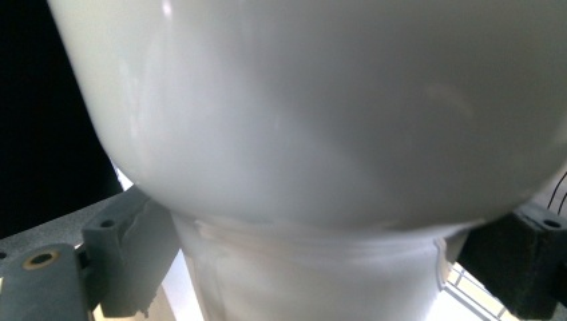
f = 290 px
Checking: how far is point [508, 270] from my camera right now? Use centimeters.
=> 6.9 cm.
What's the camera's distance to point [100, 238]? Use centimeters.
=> 6.3 cm.
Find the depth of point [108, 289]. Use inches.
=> 2.7 in.
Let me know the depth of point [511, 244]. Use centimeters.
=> 6.8 cm.
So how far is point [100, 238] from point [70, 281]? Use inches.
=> 0.4 in.
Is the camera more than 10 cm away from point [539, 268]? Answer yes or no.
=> No.
